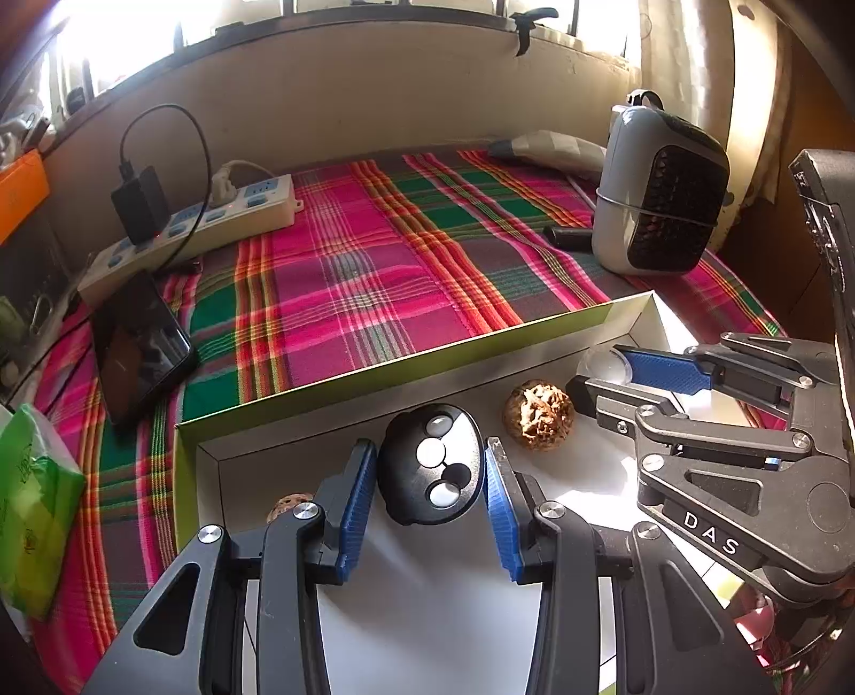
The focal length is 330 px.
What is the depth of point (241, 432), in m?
0.116
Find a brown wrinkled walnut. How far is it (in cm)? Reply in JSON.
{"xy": [538, 414], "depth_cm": 12.1}
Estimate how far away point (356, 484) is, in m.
0.092
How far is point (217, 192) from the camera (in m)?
0.228
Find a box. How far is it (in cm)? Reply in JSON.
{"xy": [428, 611], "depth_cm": 9.5}
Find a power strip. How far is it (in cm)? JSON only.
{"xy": [265, 206], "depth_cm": 22.8}
